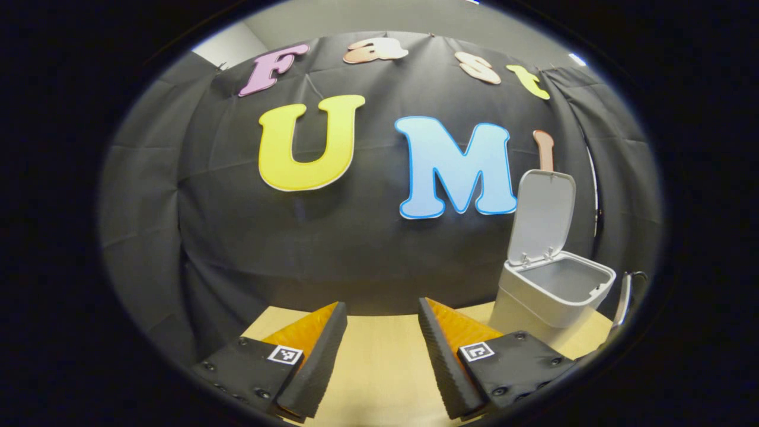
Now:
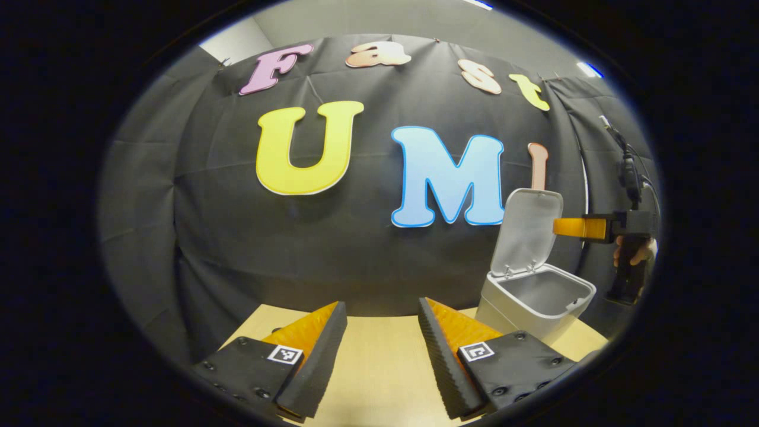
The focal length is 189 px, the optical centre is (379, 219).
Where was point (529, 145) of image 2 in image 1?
[534, 132]
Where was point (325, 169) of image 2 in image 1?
[329, 163]
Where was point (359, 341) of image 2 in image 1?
[370, 339]
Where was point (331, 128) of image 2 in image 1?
[333, 122]
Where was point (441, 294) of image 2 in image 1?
[455, 288]
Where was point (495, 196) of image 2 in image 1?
[505, 184]
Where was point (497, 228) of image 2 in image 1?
[510, 216]
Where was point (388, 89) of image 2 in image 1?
[388, 83]
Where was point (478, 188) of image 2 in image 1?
[487, 177]
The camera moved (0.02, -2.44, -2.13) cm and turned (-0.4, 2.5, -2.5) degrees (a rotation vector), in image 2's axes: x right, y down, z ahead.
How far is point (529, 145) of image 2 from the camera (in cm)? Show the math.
In image 1: (534, 132)
Lens distortion: too large to triangulate
Depth ≈ 52.5 cm
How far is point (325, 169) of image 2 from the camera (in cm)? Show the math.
In image 1: (329, 163)
Lens distortion: too large to triangulate
Depth ≈ 49.6 cm
